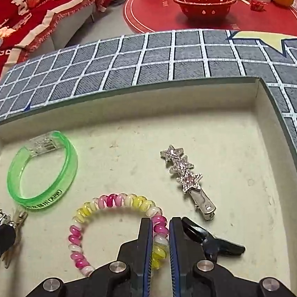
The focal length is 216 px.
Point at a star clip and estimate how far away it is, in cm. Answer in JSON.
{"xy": [187, 182], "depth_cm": 14.5}
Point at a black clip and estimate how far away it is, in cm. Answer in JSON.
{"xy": [214, 242], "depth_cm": 11.6}
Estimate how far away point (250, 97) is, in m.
0.161
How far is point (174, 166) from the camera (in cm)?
15.5
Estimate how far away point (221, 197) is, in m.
0.144
